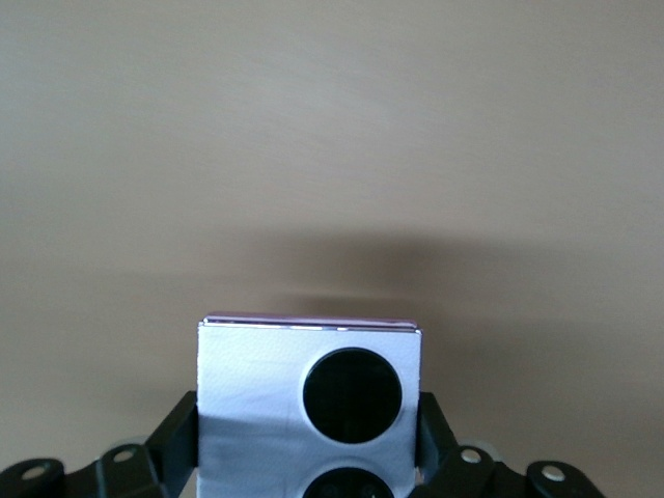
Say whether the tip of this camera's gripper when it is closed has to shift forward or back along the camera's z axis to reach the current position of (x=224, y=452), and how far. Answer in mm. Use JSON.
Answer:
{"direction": "back", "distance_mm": 35}

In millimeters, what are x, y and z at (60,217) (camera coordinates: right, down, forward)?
(-157, -21, 228)

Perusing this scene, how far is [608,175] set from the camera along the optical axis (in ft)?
0.658

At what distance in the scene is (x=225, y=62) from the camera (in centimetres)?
20.5

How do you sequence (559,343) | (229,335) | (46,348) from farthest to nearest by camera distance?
(46,348)
(559,343)
(229,335)

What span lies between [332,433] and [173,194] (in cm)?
15.6

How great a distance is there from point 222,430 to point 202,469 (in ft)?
0.048

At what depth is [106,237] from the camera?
22.8 centimetres

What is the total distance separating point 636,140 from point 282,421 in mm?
210

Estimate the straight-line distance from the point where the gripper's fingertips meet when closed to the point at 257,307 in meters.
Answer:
0.079

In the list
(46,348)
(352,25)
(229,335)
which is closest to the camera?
(229,335)

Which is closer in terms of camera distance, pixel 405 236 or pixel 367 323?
pixel 367 323

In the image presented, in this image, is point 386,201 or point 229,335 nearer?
point 229,335

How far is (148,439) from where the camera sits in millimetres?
118

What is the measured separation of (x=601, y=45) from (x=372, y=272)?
0.510 feet

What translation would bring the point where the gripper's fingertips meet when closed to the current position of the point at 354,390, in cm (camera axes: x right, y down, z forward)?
(1.6, -1.8, -3.6)

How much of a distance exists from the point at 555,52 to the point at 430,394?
171 mm

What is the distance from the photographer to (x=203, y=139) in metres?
0.213

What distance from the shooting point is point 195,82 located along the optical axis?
8.19 inches

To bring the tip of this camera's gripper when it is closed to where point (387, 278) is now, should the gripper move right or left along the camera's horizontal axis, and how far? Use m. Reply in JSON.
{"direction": "right", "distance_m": 0.039}

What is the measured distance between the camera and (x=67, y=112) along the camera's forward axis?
0.216 metres

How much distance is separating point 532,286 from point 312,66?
0.162 metres

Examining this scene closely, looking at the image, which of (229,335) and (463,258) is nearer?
(229,335)

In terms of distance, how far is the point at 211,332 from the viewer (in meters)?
0.129

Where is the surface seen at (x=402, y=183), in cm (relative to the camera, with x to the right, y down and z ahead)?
(3.5, -3.7, 20.9)

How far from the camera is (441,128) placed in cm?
20.3

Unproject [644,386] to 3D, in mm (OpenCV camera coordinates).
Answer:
(170, 73, 219)
